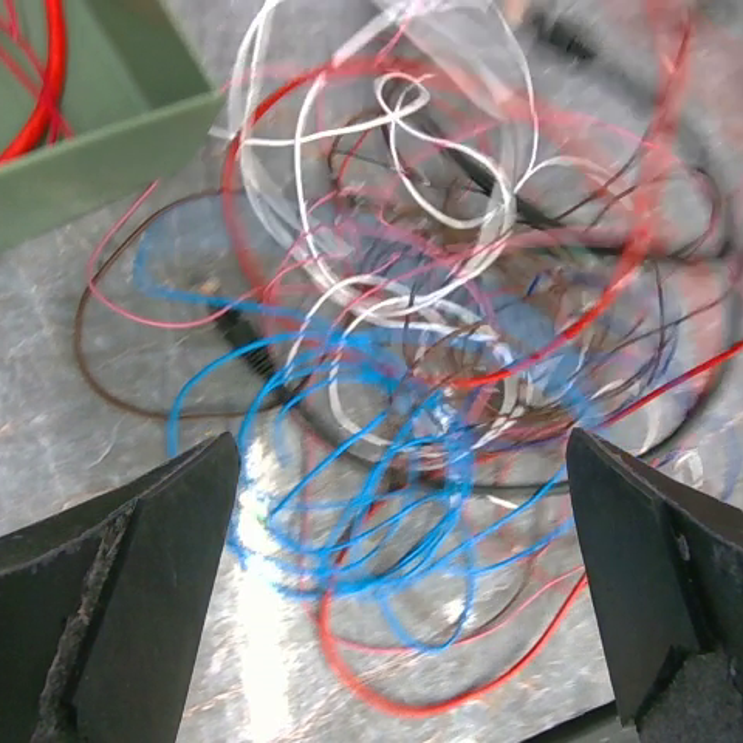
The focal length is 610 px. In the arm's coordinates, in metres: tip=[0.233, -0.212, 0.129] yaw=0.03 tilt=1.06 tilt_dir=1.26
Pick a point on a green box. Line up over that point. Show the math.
Green box: at (140, 101)
Where the gripper would land: (259, 441)
Error right in the image: about -0.050 m
Error up in the image: about 0.131 m
Image right, in the arm's axes = (cos(yaw), sin(yaw)) = (cos(0.03), sin(0.03)) = (1.000, 0.030)
Image up, in the arm's axes = (-sin(yaw), cos(yaw)) = (-0.030, 1.000)
Move = error right * image right + error up * image up = -0.050 * (1.000, 0.030) + 0.131 * (-0.030, 1.000) = (-0.054, 0.130) m
New position = tip + move = (0.233, -0.212) + (-0.054, 0.130) = (0.179, -0.082) m
Distance to move = sqrt((-0.054)^2 + 0.130^2) = 0.141 m
Lined up to begin with (within 0.02 m)? 0.141 >= 0.02, so no
